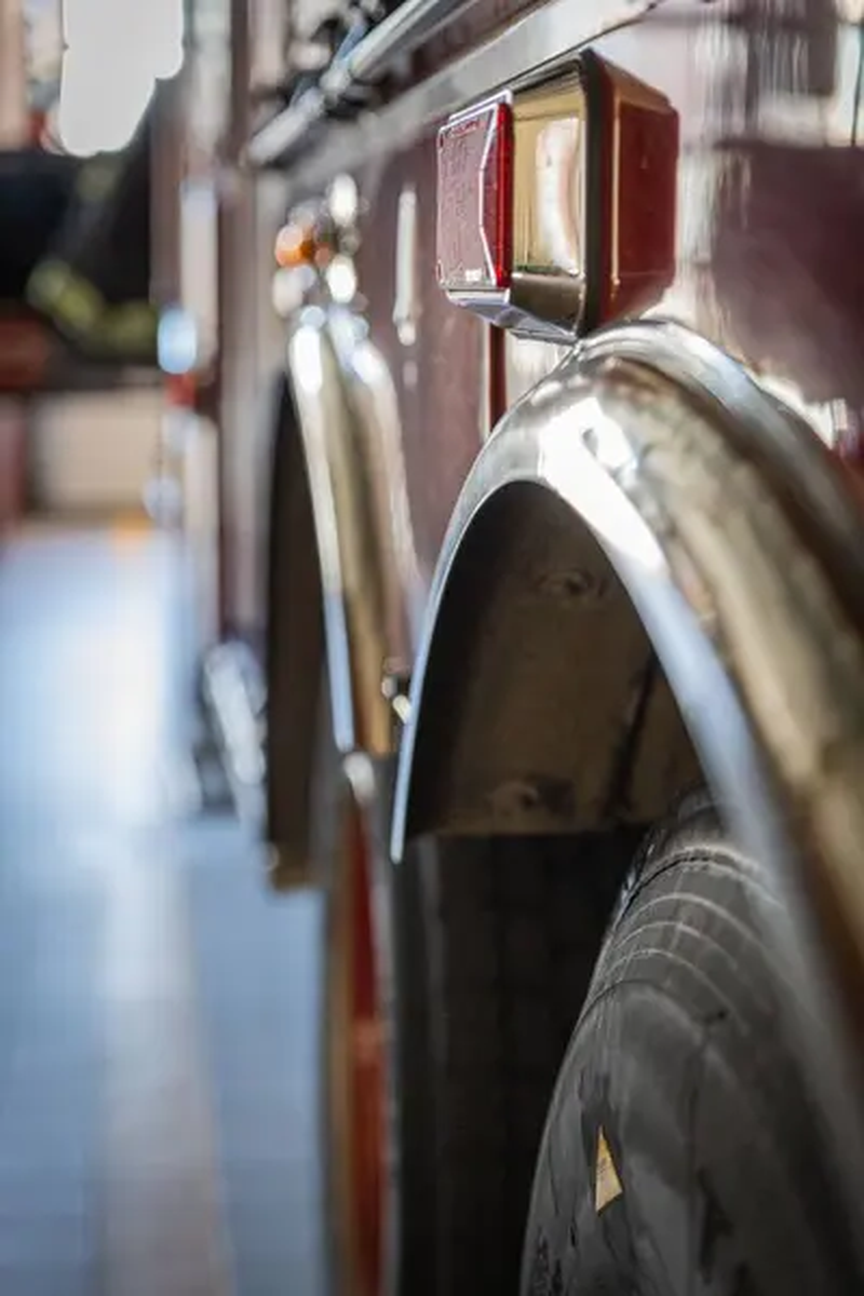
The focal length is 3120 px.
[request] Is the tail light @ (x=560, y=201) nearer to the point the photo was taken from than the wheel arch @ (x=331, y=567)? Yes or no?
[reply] Yes.
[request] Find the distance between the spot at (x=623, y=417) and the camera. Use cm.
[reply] Looks like 157.9 centimeters.
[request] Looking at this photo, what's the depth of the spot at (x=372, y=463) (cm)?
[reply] Looks like 259.7 centimeters.
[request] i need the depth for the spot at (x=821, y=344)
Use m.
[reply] It's about 1.467 meters away.
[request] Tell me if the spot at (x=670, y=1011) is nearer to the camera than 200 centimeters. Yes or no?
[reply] Yes.
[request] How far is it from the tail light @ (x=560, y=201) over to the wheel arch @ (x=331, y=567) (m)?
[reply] They're about 0.934 meters apart.
